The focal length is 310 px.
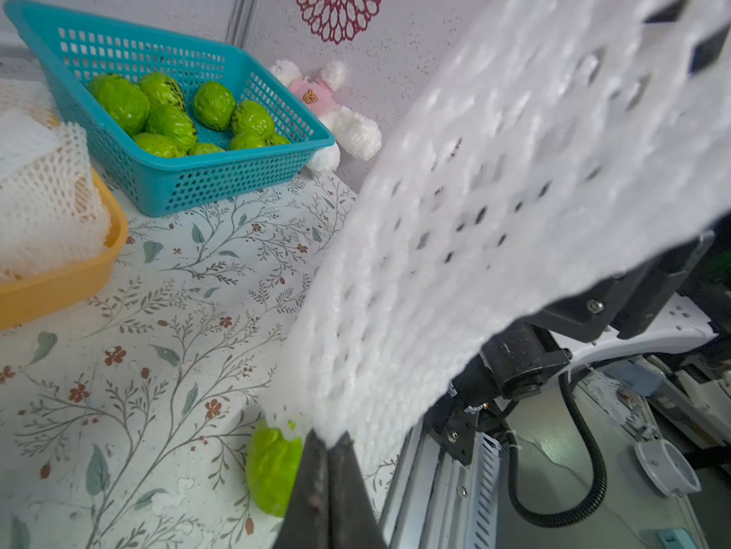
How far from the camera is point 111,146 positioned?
10.94 inches

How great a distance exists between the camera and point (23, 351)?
21.1cm

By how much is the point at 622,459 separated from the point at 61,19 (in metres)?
1.055

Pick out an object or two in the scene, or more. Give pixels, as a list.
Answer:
- white foam net [507,213]

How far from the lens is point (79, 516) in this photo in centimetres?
18.5

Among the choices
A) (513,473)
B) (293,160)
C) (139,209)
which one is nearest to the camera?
(139,209)

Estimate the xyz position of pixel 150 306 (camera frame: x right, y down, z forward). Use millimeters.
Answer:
(-216, 30, 285)

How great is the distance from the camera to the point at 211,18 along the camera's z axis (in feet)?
2.052

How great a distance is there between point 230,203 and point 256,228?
52 millimetres

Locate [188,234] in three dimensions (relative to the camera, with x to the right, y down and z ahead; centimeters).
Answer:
(-22.2, -4.7, 35.9)

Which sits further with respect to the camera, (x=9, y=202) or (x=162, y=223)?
(x=162, y=223)

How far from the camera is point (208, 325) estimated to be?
0.309 m

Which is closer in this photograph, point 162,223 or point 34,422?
point 34,422

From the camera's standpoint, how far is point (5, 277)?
0.598 feet

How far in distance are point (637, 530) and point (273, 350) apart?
618 millimetres

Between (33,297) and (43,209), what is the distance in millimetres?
67

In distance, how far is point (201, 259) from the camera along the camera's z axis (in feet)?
1.147

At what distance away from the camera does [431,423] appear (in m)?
0.392
